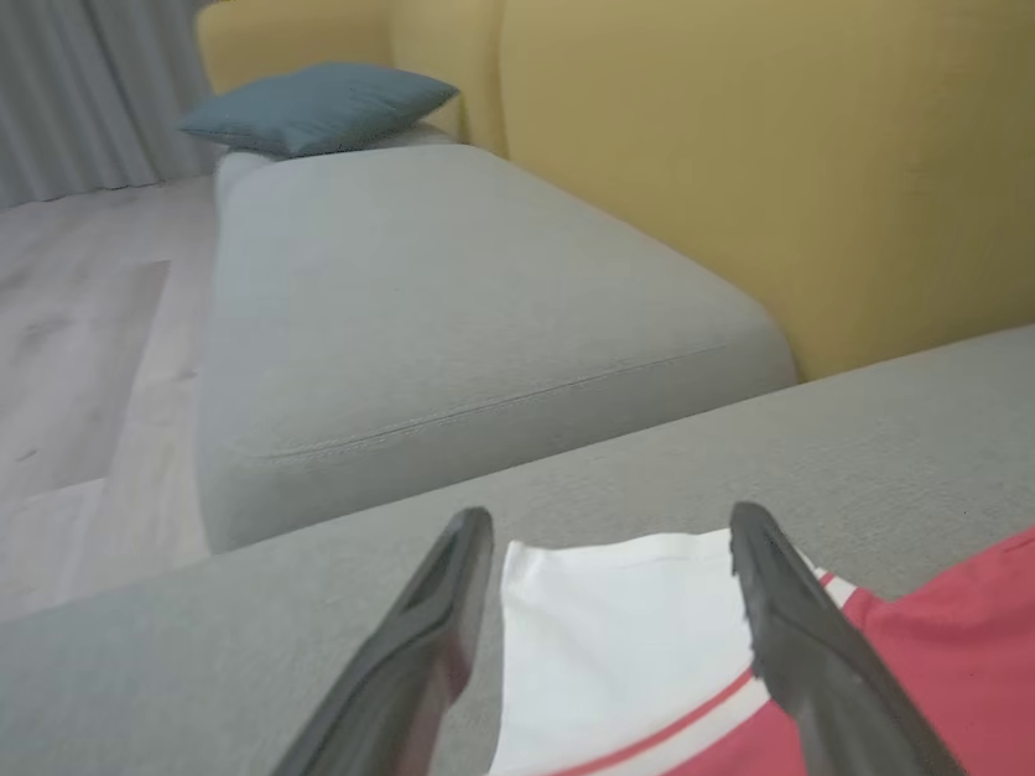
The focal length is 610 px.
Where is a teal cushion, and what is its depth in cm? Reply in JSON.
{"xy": [316, 104], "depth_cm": 127.7}
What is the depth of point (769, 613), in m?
0.081
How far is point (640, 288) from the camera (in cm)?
61.3
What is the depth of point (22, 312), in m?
1.540
